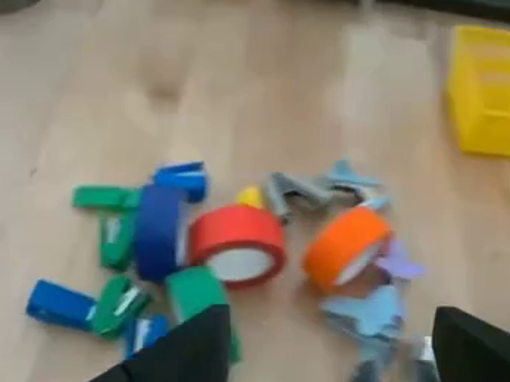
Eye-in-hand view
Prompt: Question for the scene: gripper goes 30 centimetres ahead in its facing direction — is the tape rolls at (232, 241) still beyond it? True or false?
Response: False

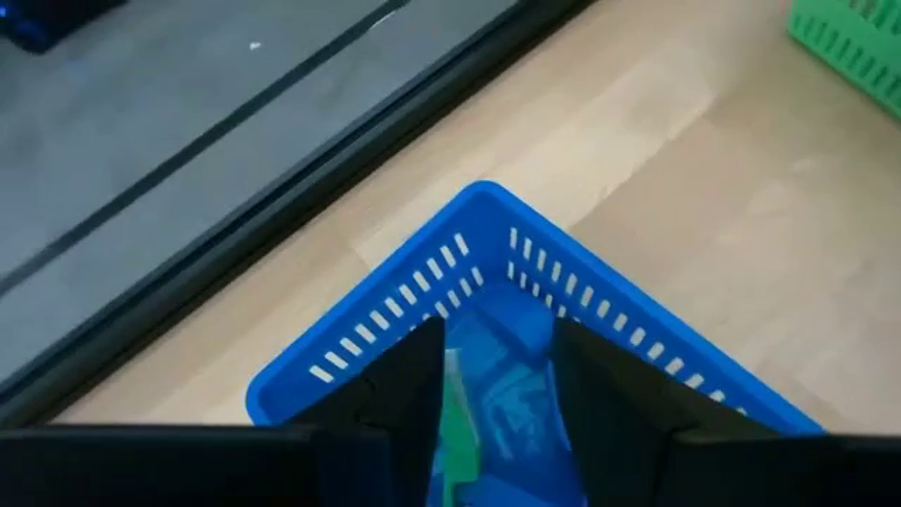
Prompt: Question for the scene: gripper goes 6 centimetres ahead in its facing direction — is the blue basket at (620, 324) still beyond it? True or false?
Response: False

